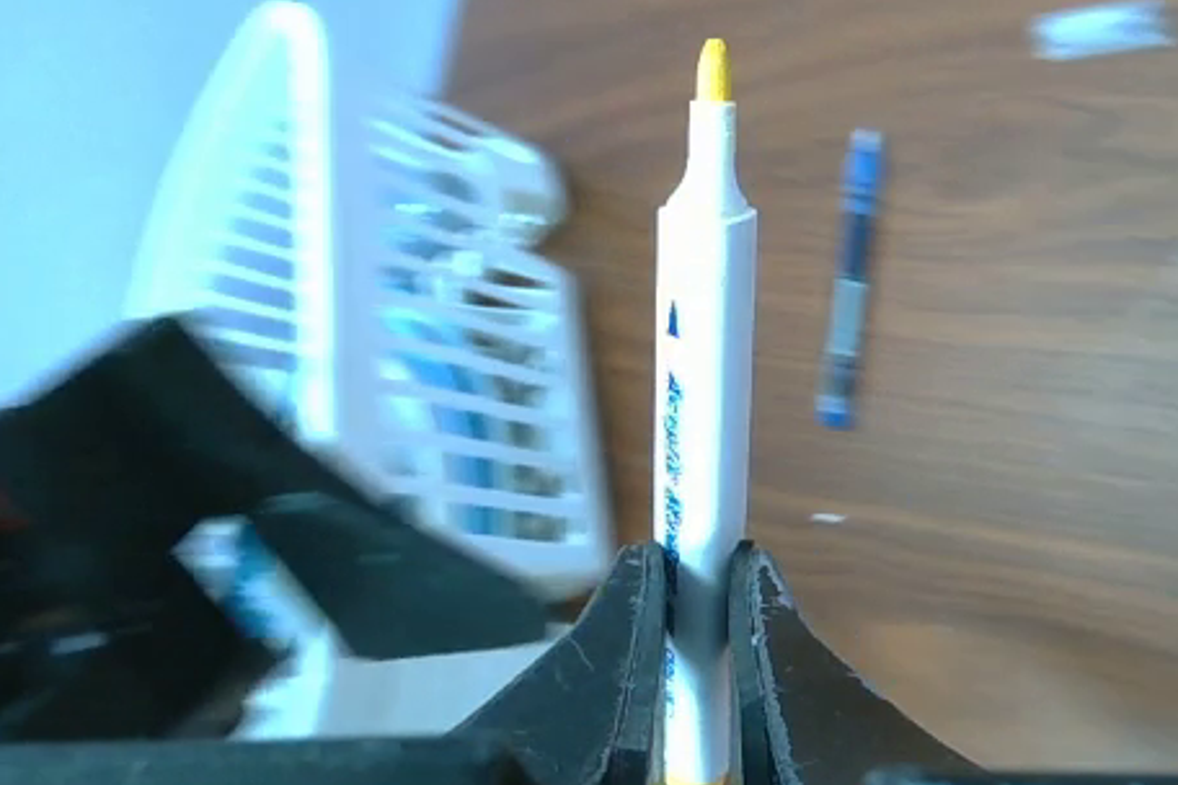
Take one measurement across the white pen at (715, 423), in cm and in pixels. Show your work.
True size ≈ 1.2 cm
Opposite edges: (657, 422), (748, 424)
Apparent size = √((748 - 657)² + (424 - 422)²) = 91 px
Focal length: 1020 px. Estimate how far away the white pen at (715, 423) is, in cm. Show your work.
Distance from the camera = focal length · true size / apparent size = 1020 · 1.2 / 91 = 13.5 cm
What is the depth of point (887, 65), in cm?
41.3
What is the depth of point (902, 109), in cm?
40.3
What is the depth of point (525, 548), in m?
0.44
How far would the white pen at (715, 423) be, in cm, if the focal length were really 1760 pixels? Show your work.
Distance from the camera = focal length · true size / apparent size = 1760 · 1.2 / 91 = 23.2 cm
